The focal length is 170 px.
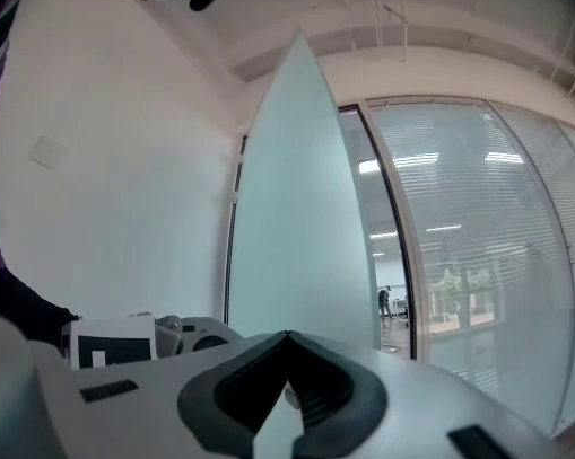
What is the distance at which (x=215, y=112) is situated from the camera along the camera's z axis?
111.6 centimetres

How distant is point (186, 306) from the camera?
692mm

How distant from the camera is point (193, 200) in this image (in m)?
0.864

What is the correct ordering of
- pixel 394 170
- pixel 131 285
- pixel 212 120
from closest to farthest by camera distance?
pixel 131 285 < pixel 394 170 < pixel 212 120

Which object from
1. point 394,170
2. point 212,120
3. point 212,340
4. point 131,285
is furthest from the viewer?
point 212,120

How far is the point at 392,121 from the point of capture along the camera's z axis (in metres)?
0.937

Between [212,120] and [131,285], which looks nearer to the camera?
[131,285]

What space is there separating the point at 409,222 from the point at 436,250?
175 millimetres

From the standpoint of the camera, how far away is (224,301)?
0.885m

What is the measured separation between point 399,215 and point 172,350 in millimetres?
867

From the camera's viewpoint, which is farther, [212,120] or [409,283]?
[212,120]

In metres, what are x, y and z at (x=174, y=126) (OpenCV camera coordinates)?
(-0.624, -0.587, 0.792)

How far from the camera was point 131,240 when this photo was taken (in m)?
0.543

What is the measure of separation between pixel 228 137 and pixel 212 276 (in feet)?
3.405

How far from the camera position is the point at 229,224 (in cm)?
107.2

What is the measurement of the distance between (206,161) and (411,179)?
45.97 inches

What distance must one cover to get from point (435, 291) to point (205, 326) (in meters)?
0.818

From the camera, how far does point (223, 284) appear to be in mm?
919

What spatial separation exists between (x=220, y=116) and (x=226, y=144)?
0.830 ft

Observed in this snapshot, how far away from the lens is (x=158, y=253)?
2.094ft

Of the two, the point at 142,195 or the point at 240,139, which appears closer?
the point at 142,195

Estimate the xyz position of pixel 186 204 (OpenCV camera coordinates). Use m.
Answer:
(-0.522, -0.138, 0.820)

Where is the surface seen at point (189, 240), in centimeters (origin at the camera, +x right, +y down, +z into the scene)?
(-49.7, 5.0, 79.5)
